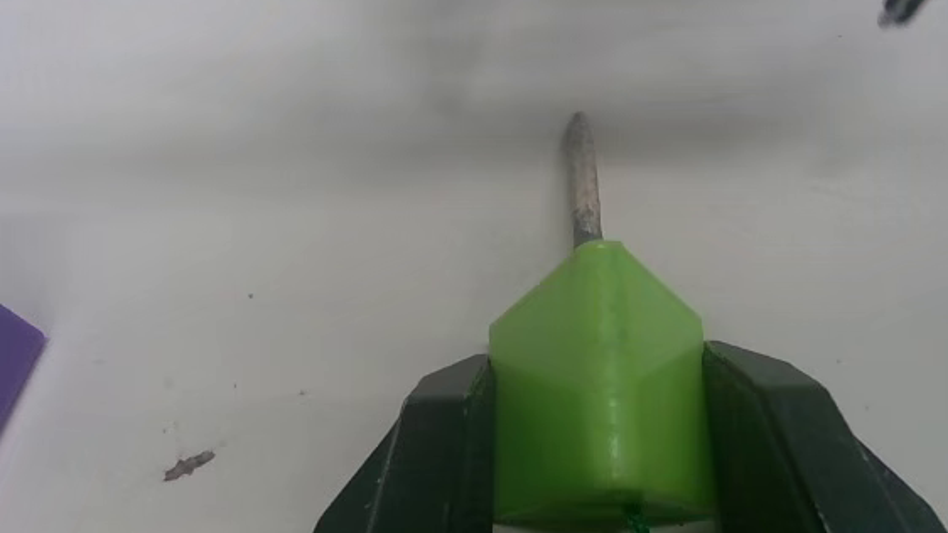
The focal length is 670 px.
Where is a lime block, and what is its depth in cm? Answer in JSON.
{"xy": [596, 383], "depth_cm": 7.7}
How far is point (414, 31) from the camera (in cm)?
14.5
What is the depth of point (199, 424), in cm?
10.1
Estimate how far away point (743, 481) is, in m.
0.08
